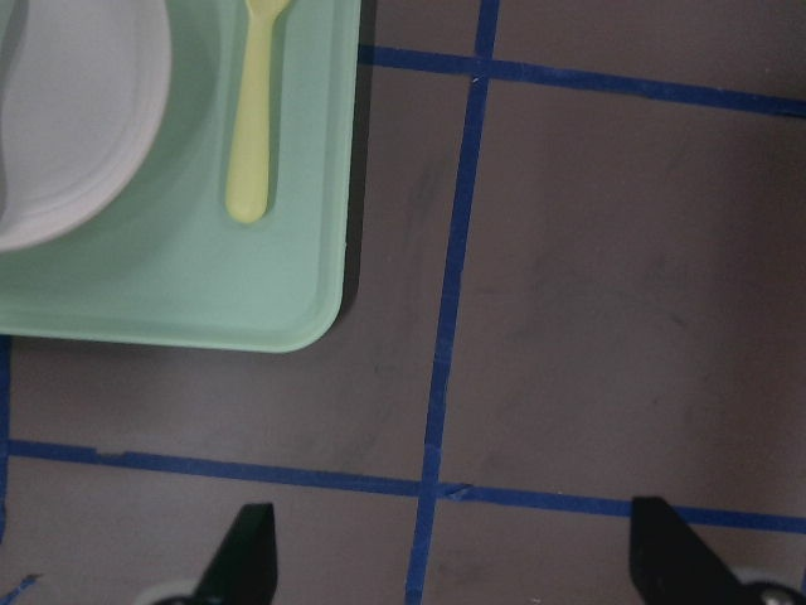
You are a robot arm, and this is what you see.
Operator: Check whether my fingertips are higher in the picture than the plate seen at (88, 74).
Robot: No
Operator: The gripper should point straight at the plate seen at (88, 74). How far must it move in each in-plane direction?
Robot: 7.0 in to the left, then 6.4 in up
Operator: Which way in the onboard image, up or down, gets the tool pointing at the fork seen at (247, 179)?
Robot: Up
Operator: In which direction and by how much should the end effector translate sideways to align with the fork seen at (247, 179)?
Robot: 3.8 in to the left
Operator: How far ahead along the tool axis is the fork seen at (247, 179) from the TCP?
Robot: About 6.3 in
